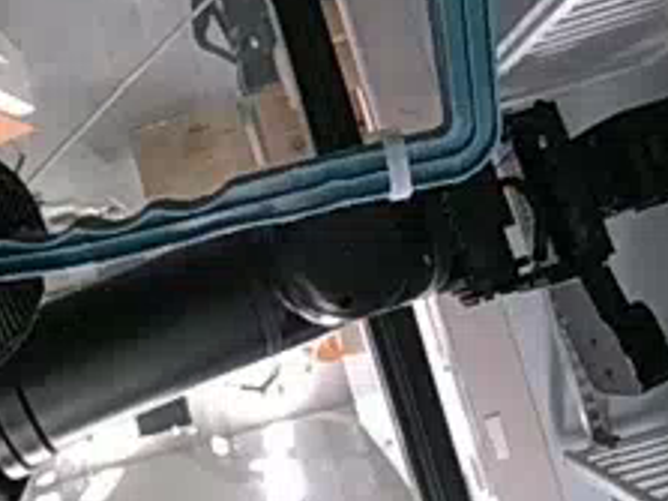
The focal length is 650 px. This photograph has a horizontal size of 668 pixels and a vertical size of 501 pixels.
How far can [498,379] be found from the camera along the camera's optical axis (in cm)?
53.8

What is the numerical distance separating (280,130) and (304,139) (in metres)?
0.025

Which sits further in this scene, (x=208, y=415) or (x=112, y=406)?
(x=208, y=415)

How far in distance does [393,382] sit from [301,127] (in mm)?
231

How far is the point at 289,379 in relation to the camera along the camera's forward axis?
55.6 cm

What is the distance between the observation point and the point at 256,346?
1.099 feet

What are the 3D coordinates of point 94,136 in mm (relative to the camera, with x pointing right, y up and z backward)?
(-218, 104, -571)

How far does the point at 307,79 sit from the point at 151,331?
0.314 meters

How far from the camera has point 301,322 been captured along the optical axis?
334mm

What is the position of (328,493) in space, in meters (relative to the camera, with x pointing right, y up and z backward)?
(-0.006, -0.206, -0.550)

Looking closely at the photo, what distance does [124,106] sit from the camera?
1.882 feet

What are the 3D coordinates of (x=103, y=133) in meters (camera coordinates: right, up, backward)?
(-0.210, 0.107, -0.571)

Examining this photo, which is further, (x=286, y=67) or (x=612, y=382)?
(x=286, y=67)

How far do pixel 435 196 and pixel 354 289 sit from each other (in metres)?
0.088

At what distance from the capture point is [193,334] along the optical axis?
0.325 metres

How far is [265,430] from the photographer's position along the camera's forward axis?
551 millimetres

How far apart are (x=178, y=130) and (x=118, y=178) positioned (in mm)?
70

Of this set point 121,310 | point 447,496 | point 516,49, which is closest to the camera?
point 121,310

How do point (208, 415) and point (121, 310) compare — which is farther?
point (208, 415)

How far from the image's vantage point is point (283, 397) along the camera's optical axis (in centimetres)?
55.4

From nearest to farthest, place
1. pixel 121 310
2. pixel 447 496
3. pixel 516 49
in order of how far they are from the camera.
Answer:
pixel 121 310 < pixel 516 49 < pixel 447 496

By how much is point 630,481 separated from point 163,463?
0.351 meters

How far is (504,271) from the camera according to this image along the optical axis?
0.389 metres
